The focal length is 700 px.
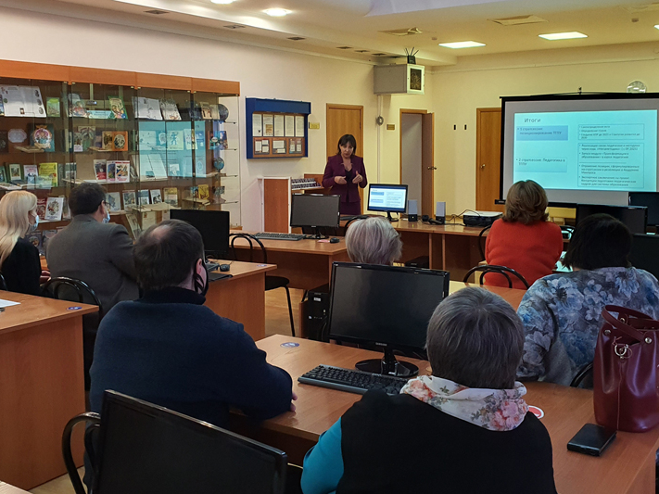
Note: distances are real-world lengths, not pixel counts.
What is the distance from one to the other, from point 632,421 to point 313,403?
0.92m

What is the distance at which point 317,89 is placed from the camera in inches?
373

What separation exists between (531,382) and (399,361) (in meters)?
0.48

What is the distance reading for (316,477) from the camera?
1493 millimetres

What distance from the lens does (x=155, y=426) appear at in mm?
1253

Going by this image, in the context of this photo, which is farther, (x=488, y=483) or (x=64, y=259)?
(x=64, y=259)

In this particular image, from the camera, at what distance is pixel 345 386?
229 cm

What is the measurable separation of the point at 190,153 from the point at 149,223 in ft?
2.94

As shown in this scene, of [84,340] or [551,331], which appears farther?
[84,340]

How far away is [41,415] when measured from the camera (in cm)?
328

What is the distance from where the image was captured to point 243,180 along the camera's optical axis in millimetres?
8321

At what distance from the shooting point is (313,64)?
370 inches

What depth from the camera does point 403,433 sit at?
1.32m

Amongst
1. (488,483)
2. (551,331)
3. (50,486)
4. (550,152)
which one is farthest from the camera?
(550,152)

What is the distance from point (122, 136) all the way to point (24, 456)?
3.79m

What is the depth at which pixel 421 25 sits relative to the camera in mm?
8140

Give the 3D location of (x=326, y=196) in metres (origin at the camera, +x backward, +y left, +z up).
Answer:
(-5.95, 0.02, 0.42)

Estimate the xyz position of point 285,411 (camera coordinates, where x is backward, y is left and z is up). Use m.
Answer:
(-2.11, 0.13, -0.50)

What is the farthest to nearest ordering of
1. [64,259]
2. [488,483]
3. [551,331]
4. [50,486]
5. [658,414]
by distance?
[64,259] → [50,486] → [551,331] → [658,414] → [488,483]

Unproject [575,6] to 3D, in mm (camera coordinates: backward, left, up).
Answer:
(-7119, -2494, 2438)

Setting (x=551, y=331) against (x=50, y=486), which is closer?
(x=551, y=331)

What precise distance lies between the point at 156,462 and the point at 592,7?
23.8 feet

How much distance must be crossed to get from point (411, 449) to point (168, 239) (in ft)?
3.54
